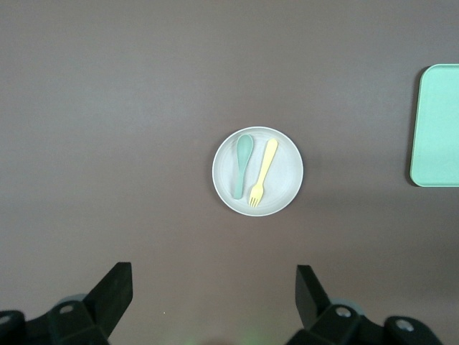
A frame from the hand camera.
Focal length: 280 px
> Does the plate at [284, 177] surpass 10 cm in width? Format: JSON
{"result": true}
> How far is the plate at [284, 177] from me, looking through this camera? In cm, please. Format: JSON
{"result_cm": 63.0}
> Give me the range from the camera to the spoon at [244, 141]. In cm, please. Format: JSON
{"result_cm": 60.7}
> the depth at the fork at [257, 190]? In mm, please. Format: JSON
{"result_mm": 627}
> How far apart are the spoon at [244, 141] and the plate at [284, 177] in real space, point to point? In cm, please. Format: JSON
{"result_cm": 12.2}
